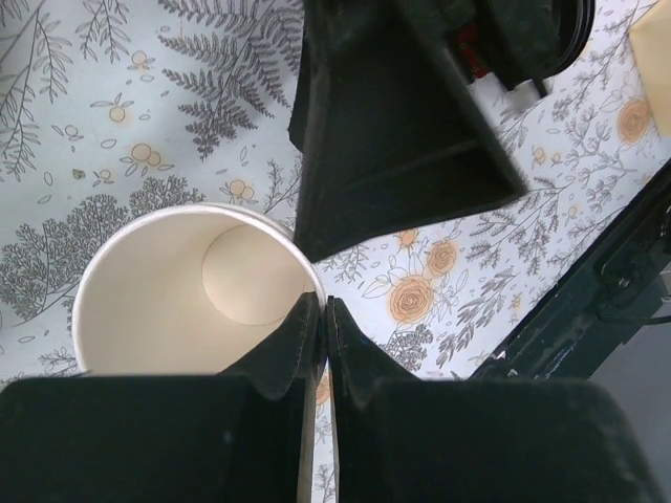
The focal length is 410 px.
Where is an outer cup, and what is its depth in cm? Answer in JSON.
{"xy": [194, 282], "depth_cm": 19.2}
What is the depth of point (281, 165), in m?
0.273
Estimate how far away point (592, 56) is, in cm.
33.2
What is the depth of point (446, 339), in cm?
35.8
